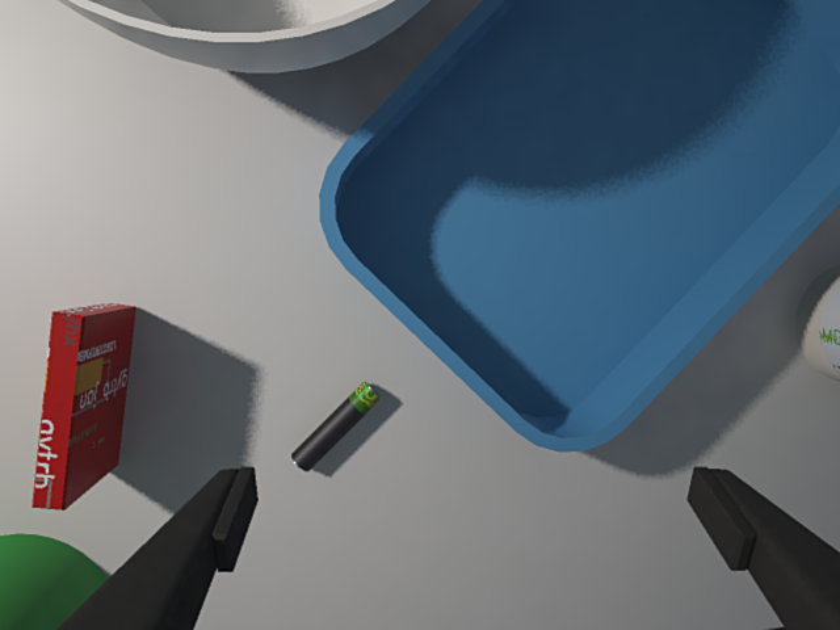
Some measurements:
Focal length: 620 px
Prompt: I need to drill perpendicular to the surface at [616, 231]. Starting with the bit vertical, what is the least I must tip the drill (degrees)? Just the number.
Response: 0

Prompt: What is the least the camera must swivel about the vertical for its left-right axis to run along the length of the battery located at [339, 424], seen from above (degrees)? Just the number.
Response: 45

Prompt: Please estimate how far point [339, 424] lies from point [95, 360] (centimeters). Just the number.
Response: 9.4

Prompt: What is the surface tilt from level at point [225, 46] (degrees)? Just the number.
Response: 90

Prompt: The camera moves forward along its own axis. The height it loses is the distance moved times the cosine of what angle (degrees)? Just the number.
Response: 8

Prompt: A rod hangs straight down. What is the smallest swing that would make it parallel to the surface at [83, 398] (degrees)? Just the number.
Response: 0

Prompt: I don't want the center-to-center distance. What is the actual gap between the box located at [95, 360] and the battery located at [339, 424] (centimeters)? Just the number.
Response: 7.0

